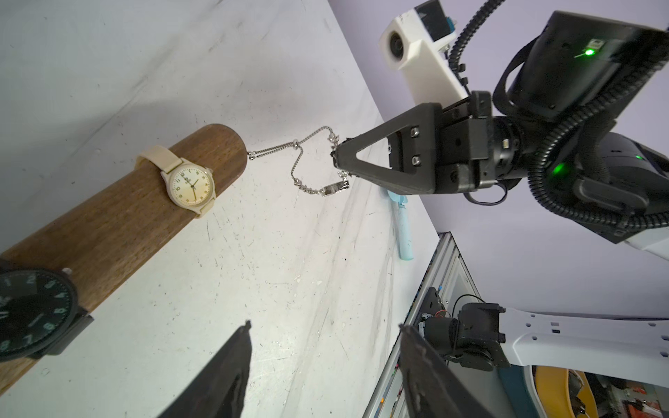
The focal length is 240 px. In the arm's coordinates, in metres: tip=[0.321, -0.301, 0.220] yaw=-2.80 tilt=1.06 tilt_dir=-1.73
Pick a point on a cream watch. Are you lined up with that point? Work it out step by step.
Cream watch: at (189, 185)
Spot straight below the gripper: (200, 324)
Offset right in the picture ≈ -0.047 m
Offset up in the picture ≈ 0.091 m
Picture right, in the arm's axes = (cos(yaw), sin(yaw)) = (cos(-2.80), sin(-2.80)) = (-0.942, -0.335)
Picture up, in the arm's axes = (-sin(yaw), cos(yaw)) = (0.335, -0.942)
Move = offset right × picture right + offset up × picture up = -0.047 × (-0.942, -0.335) + 0.091 × (0.335, -0.942) = (0.075, -0.070) m
Target = tip + move = (0.321, -0.301) + (0.075, -0.070) = (0.396, -0.371) m
Length of the move = √(0.075² + (-0.070)²) = 0.103 m
Lined up (within 0.02 m)? 0.103 ≥ 0.02, so no
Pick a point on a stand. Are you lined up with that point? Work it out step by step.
Stand: at (119, 213)
Spot straight below the gripper: (200, 324)
Offset right in the picture ≈ -0.081 m
Offset up in the picture ≈ 0.064 m
Picture right, in the arm's axes = (cos(yaw), sin(yaw)) = (cos(-2.80), sin(-2.80)) = (-0.942, -0.335)
Picture up, in the arm's axes = (-sin(yaw), cos(yaw)) = (0.335, -0.942)
Move = offset right × picture right + offset up × picture up = -0.081 × (-0.942, -0.335) + 0.064 × (0.335, -0.942) = (0.098, -0.033) m
Target = tip + move = (0.321, -0.301) + (0.098, -0.033) = (0.419, -0.334) m
Length of the move = √(0.098² + (-0.033)²) = 0.103 m
Lined up (within 0.02 m)? 0.103 ≥ 0.02, so no
